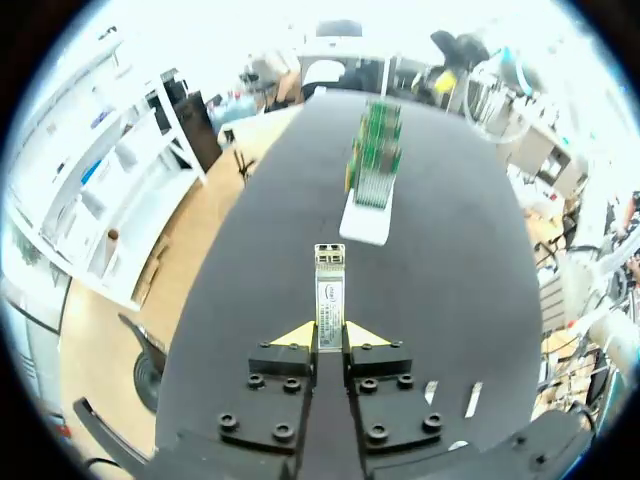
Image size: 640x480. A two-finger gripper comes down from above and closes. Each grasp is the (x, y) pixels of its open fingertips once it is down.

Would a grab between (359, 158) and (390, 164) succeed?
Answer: No

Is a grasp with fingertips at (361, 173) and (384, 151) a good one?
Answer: Yes

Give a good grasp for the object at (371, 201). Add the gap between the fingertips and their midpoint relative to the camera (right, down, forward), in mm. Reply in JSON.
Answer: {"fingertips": [[343, 154], [406, 169]], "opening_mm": 88, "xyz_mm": [60, -111, 260]}

